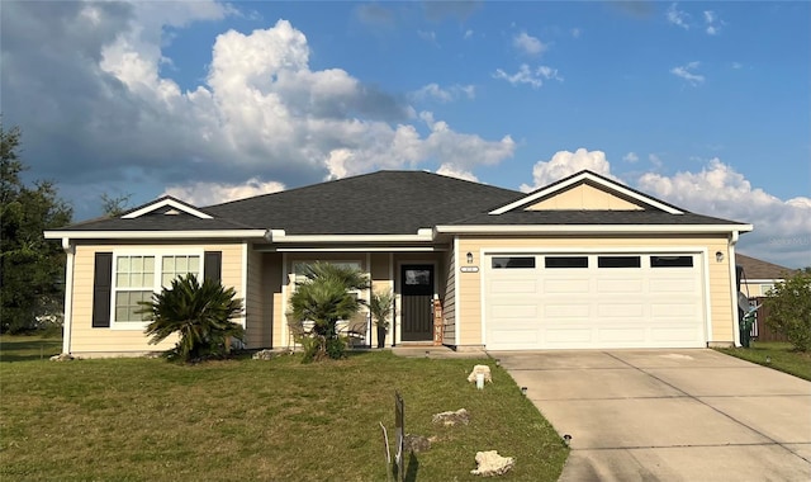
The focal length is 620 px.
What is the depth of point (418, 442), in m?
6.691
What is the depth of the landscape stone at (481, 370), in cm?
956.2
